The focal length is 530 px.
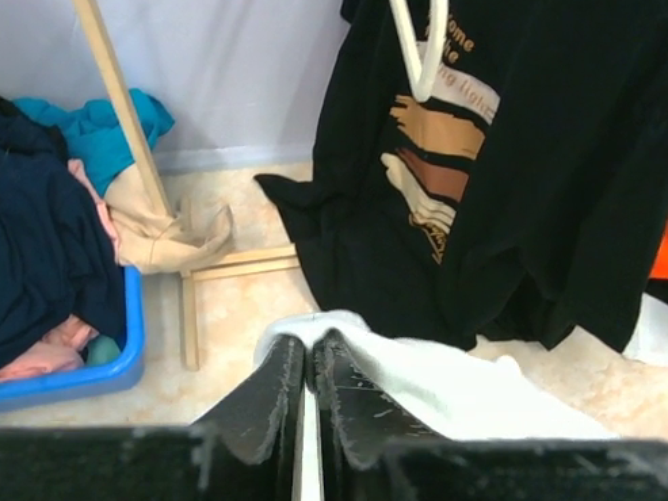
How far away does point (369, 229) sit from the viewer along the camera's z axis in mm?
721

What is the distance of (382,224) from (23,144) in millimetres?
460

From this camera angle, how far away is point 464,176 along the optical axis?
575 mm

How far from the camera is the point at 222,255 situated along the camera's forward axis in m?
0.698

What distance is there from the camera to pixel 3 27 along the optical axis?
0.637 m

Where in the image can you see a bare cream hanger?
[438,12]

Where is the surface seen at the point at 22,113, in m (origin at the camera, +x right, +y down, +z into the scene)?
(-0.410, -0.181, 0.678)

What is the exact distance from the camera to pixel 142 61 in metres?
0.715

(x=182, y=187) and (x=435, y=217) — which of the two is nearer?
(x=435, y=217)

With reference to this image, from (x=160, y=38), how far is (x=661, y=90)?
589mm

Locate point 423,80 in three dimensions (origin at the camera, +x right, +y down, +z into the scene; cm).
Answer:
(4.8, -9.1, 29.1)

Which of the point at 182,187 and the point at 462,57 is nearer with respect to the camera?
the point at 462,57

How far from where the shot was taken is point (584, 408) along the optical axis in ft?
2.146

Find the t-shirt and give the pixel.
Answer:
(451, 385)

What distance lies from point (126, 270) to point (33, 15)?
1.108 feet

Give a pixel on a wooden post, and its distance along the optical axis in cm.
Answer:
(113, 80), 43.3 cm

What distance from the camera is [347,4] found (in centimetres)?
67.5

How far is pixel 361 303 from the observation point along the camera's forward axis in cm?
69.6

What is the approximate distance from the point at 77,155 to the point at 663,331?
779mm

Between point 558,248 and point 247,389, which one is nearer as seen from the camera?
point 247,389
